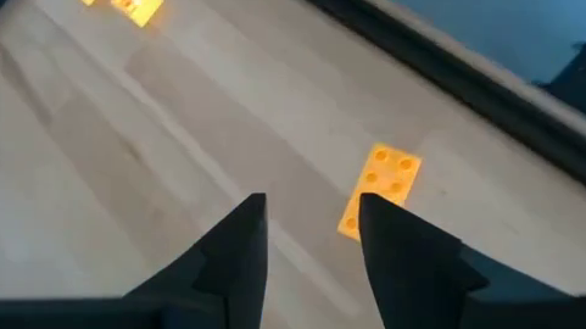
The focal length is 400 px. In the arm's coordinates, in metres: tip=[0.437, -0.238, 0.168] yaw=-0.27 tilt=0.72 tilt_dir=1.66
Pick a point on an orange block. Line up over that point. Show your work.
Orange block: pixel (390, 171)
Where the gripper would land: (365, 247)
Error right in the image ~ 0.021 m
Error up in the image ~ 0.047 m
Image right, in the arm's axes = (cos(yaw), sin(yaw)) = (cos(-0.27), sin(-0.27)) = (0.964, -0.267)
Image up, in the arm's axes = (-sin(yaw), cos(yaw)) = (0.267, 0.964)
Move = error right * image right + error up * image up = 0.021 * (0.964, -0.267) + 0.047 * (0.267, 0.964) = (0.033, 0.040) m
New position = tip + move = (0.437, -0.238) + (0.033, 0.040) = (0.470, -0.198) m
Length of the move = sqrt(0.033**2 + 0.040**2) = 0.052 m
Lined up already (within 0.02 m)? 0.052 >= 0.02, so no
